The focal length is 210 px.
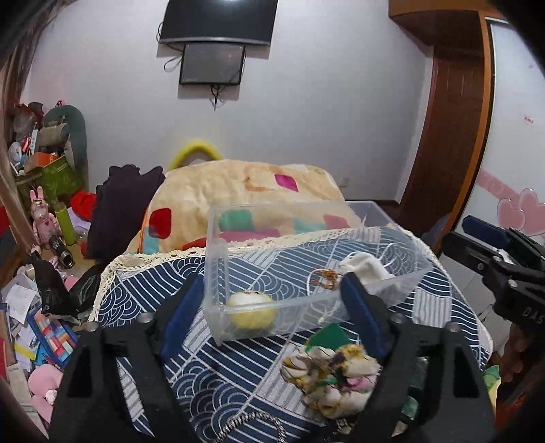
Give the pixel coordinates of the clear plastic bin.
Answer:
(218, 235)

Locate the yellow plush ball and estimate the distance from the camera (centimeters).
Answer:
(251, 314), 16.1 centimeters

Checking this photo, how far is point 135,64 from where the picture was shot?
0.857 metres

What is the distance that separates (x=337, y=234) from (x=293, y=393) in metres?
0.260

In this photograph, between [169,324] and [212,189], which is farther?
[212,189]

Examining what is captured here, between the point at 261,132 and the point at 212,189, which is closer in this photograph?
the point at 212,189

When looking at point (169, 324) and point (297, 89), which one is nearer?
point (169, 324)

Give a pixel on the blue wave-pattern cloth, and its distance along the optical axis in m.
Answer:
[238, 375], 0.162 m

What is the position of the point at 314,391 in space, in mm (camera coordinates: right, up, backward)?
(36, -148, -135)

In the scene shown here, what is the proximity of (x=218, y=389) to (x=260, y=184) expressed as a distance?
0.614 m

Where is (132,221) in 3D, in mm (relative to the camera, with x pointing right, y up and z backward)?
(-414, -3, -519)

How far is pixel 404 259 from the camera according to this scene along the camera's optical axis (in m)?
0.239

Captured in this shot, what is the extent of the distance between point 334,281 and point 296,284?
51 millimetres

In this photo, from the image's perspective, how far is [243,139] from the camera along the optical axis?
1.401 meters

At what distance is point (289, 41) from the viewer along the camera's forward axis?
1.060 metres

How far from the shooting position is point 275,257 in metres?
0.301

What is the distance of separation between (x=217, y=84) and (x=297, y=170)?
83.4 cm

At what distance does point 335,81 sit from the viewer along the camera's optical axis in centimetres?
130.4

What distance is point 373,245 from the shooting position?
0.323m

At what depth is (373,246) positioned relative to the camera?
12.78 inches
